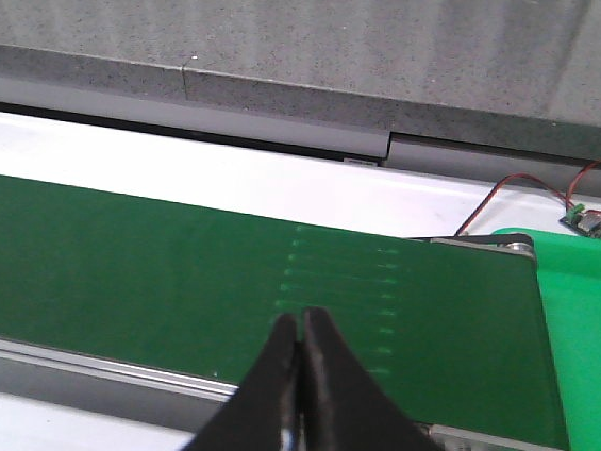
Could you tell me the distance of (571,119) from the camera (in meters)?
0.51

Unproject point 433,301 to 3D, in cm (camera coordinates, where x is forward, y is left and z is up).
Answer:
(36.7, -9.2, -5.3)

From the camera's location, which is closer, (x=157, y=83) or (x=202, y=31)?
(x=157, y=83)

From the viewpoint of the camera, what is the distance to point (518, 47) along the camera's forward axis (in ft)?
2.06

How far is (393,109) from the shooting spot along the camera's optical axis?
53.1 centimetres

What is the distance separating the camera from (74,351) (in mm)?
329

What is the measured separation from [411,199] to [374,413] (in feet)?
1.63

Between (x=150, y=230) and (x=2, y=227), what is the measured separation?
4.39 inches

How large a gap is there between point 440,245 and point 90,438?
284mm

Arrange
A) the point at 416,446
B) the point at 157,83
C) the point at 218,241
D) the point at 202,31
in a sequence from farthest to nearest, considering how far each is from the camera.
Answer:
the point at 202,31 > the point at 157,83 > the point at 218,241 > the point at 416,446

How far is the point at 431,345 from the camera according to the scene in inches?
13.43

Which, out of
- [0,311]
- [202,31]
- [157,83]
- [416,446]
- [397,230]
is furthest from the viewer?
[202,31]

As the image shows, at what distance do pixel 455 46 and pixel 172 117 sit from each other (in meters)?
0.35

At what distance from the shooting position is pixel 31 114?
0.65m

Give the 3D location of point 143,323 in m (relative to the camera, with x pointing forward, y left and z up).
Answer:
(0.344, 0.102, -0.064)

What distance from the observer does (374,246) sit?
1.325ft

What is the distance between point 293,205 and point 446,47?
0.28 meters

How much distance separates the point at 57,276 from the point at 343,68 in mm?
359

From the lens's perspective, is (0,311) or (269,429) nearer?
(269,429)

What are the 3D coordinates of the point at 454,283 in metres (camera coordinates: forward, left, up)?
(0.379, -0.111, -0.041)

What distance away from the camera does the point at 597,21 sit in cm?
70.6

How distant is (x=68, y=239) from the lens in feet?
1.29

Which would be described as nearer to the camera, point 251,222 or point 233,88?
point 251,222
